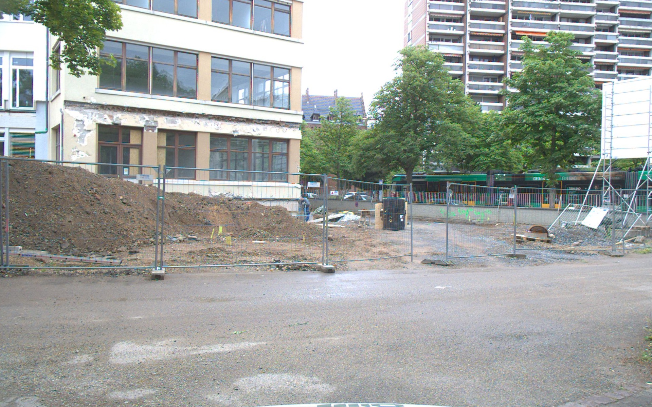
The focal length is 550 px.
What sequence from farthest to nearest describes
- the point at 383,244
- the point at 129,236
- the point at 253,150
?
the point at 253,150 → the point at 383,244 → the point at 129,236

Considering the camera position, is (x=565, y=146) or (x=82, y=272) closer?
(x=82, y=272)

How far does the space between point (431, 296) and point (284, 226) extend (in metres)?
12.2

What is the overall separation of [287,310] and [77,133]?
75.5 ft

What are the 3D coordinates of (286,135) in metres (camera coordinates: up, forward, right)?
(3.74, 33.21, -2.71)

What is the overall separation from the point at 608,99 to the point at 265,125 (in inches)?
722

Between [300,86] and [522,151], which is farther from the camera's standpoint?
[522,151]

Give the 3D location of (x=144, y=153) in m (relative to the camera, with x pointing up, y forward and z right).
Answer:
(2.33, 28.69, -9.76)

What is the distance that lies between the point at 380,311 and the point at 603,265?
8.78 meters

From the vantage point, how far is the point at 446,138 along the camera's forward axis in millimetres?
41264

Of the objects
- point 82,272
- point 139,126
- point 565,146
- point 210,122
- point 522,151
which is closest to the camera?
point 82,272

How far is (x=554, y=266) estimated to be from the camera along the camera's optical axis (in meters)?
13.5

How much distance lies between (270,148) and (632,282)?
80.4 feet

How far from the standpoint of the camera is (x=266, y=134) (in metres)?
32.5

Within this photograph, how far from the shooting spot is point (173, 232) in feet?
57.0

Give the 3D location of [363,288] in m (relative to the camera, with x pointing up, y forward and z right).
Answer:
(-1.49, 9.75, 0.58)

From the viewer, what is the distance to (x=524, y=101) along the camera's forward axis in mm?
33252

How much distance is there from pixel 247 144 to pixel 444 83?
64.7 feet

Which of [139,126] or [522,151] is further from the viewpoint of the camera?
[522,151]

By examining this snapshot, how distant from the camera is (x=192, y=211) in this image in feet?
64.5

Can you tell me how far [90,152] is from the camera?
27.2 m

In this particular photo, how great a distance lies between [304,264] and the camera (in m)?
12.4

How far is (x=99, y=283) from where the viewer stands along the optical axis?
935 cm
